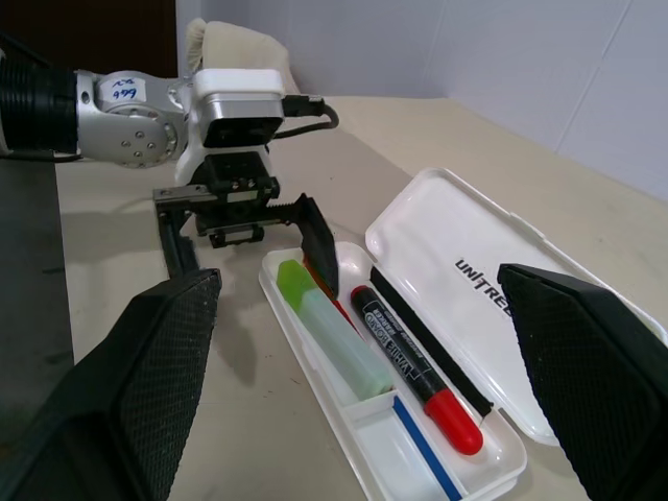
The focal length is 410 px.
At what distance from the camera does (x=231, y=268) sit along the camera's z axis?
0.34 metres

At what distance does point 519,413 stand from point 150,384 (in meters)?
0.26

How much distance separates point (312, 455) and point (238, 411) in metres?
0.05

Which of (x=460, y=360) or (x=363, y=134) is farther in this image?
(x=363, y=134)

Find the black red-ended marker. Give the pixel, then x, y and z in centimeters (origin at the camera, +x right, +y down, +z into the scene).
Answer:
(407, 371), at (5.2, 8.0, 27.2)

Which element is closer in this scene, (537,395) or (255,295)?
(537,395)

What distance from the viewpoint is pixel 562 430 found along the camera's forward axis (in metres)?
0.07

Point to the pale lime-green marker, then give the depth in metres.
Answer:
(329,329), 0.285 metres

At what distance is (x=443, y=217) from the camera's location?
1.100ft

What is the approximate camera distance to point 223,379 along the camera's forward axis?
255 mm

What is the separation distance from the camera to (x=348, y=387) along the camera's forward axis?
262 mm

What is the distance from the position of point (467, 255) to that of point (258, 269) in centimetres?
16.7

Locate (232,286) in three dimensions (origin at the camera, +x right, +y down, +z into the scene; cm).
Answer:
(-7.5, 2.9, 32.2)

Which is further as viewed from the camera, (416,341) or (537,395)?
(416,341)

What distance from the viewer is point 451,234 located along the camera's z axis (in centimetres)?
32.6

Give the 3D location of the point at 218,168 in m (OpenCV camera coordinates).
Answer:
(-0.066, -0.049, 0.247)

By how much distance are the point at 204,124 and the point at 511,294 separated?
18.8cm

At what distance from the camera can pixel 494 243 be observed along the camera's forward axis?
301mm

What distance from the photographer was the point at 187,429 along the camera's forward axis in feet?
0.26
